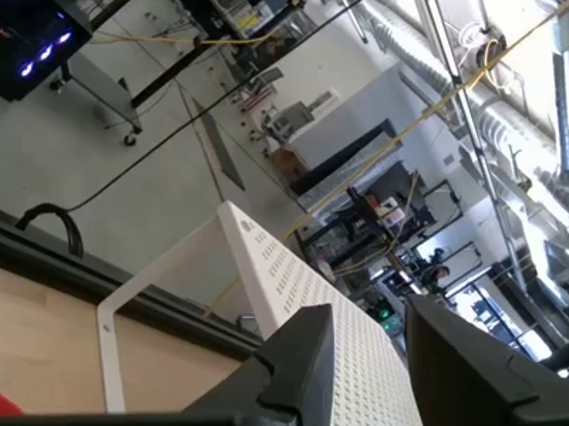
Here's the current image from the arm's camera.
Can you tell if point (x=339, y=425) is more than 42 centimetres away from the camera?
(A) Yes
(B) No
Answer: (B)
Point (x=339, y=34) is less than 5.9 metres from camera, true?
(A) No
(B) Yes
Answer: (B)
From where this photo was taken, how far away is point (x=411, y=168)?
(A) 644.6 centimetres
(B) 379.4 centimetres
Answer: (B)
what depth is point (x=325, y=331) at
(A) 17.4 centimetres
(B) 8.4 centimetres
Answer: (B)
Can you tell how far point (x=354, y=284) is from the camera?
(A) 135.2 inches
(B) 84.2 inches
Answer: (A)
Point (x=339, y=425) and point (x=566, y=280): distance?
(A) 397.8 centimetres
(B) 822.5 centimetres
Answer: (A)
